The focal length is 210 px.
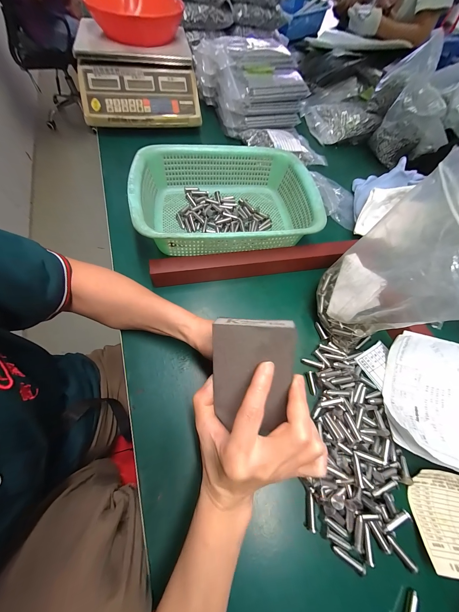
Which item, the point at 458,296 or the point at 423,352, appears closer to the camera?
the point at 458,296

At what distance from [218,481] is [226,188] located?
474 millimetres

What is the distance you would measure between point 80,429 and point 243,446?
0.304m

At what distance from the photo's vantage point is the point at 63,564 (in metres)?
0.156

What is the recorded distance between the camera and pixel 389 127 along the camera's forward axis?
1.654ft

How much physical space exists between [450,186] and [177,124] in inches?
22.01

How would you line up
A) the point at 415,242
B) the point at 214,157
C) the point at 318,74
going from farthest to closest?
the point at 318,74 > the point at 214,157 > the point at 415,242

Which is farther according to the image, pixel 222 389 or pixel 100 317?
pixel 100 317

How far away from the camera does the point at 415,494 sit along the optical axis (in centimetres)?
24.4

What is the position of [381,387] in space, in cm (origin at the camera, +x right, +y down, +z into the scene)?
(20.5, 11.0, 28.9)

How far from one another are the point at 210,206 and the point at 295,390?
0.365m

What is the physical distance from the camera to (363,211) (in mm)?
400

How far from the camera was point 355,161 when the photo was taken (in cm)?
60.8

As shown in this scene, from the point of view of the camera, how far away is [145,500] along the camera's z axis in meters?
0.223

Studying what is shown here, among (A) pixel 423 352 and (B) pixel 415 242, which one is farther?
(A) pixel 423 352

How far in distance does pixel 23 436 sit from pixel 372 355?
402mm

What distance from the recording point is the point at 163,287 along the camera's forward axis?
1.122 ft

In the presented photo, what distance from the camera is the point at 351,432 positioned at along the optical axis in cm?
25.3

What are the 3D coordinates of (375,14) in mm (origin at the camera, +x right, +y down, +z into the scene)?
(537, -1072, 787)

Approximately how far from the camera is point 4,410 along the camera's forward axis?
0.178 metres

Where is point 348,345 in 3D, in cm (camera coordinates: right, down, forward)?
(16.7, 5.6, 30.1)

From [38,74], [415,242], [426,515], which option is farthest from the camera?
[38,74]

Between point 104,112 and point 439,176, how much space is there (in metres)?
0.616
